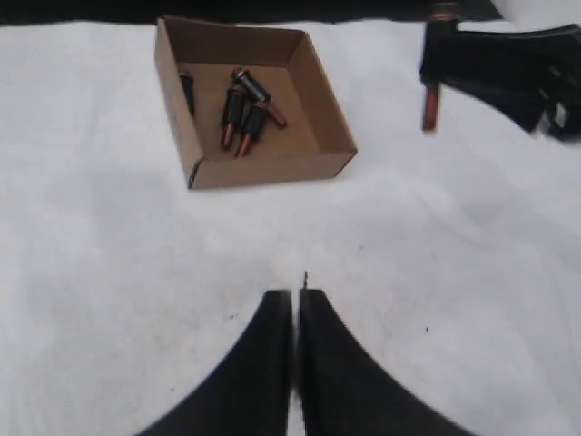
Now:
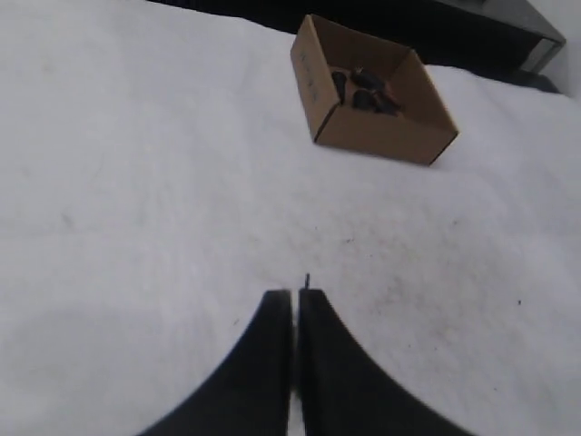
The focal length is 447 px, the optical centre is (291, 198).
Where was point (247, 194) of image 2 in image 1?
[99, 295]
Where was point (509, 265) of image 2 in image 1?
[417, 285]
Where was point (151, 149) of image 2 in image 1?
out of view
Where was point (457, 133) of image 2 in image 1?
[356, 150]
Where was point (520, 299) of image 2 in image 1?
[425, 326]
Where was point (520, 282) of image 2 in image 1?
[427, 304]
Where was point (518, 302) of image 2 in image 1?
[422, 332]
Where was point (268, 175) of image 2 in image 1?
[127, 256]
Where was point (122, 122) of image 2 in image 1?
out of view
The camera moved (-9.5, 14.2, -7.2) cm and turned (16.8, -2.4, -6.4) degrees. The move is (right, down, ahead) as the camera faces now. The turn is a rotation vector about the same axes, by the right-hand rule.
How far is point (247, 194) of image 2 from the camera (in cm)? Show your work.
Match in image 1: (99, 295)
Lens distortion: small
Without the rotation = (99, 295) rotated by (-16.8, 2.4, 6.4) degrees = (83, 418)
Disparity in y = 418 − 194 = 224 px
Pixels from centre = 418 − 198 = 220 px
Depth = (focal length × move down − pixels from centre × move ahead) / disparity = (447 × 14.2 − 220 × (-7.2)) / 224 = (6347.4 − (-1584)) / 224 = 7931.4 / 224 = 35.4 cm
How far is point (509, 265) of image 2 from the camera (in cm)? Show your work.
Match in image 1: (417, 285)
Lens distortion: small
Without the rotation = (417, 285) rotated by (-16.8, 2.4, 6.4) degrees = (434, 453)
Disparity in y = 453 − 265 = 188 px
Pixels from centre = 453 − 198 = 255 px
Depth = (focal length × move down − pixels from centre × move ahead) / disparity = (447 × 14.2 − 255 × (-7.2)) / 188 = (6347.4 − (-1836)) / 188 = 8183.4 / 188 = 43.5 cm
